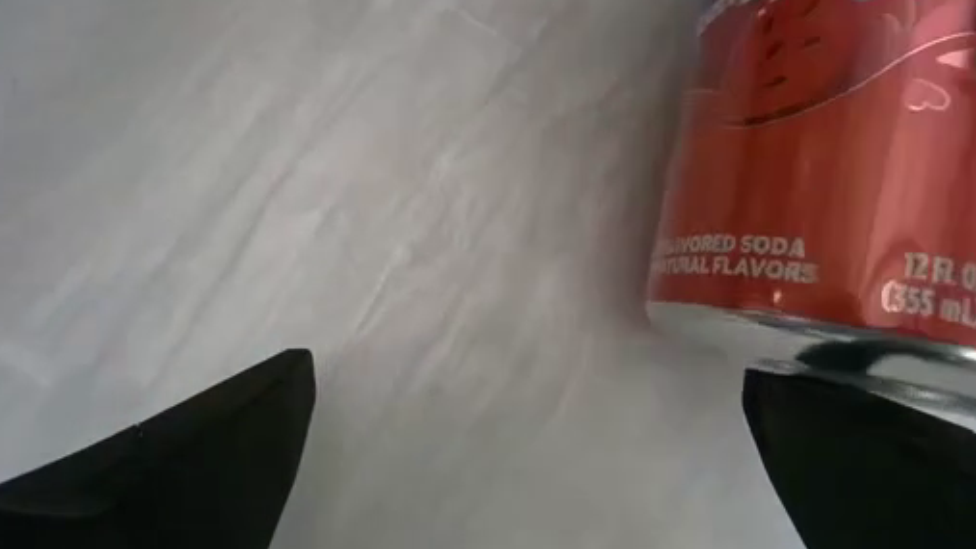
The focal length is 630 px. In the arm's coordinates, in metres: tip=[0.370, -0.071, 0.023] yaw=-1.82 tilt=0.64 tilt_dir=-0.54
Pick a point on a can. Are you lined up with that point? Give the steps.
Can: at (871, 243)
Where the gripper would land if lowered vertically: (489, 386)
Offset right in the image ≈ 0.043 m
Offset up in the image ≈ 0.017 m
Image right, in the arm's axes = (cos(yaw), sin(yaw)) = (cos(-1.82), sin(-1.82)) = (-0.247, -0.969)
Image up, in the arm's axes = (-sin(yaw), cos(yaw)) = (0.969, -0.247)
Move = offset right * image right + offset up * image up = 0.043 * (-0.247, -0.969) + 0.017 * (0.969, -0.247) = (0.006, -0.046) m
Goal = tip + move = (0.370, -0.071) + (0.006, -0.046) = (0.376, -0.117) m
Distance to move = sqrt(0.006^2 + (-0.046)^2) = 0.046 m
Lined up (within 0.02 m)? 0.046 >= 0.02, so no
